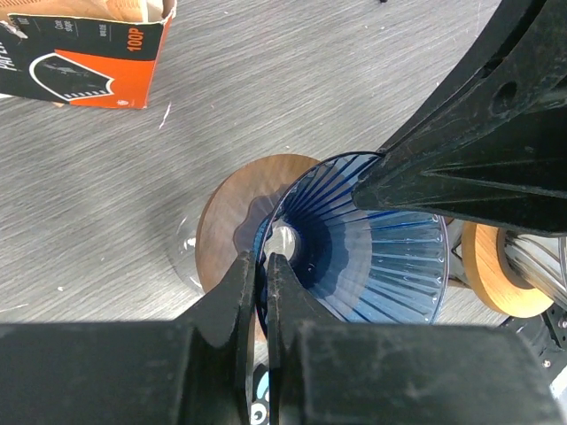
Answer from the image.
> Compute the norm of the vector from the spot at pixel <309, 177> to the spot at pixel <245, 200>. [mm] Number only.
46
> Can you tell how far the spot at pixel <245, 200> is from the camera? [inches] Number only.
7.5
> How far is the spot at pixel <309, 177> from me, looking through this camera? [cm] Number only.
15.5
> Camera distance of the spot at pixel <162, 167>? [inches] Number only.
12.4
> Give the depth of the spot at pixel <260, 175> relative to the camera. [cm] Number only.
19.4
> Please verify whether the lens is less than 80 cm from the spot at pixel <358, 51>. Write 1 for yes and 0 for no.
1
